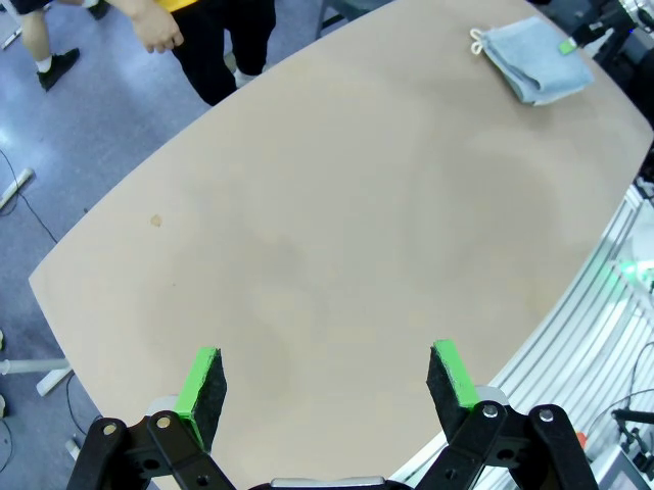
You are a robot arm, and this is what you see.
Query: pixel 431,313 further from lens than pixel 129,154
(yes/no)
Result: No
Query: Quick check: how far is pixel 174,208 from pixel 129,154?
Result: 124.7 cm
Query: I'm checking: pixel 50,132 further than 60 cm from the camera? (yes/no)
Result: Yes
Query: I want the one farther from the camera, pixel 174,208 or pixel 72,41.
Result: Pixel 72,41
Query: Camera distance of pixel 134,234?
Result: 51.0 cm
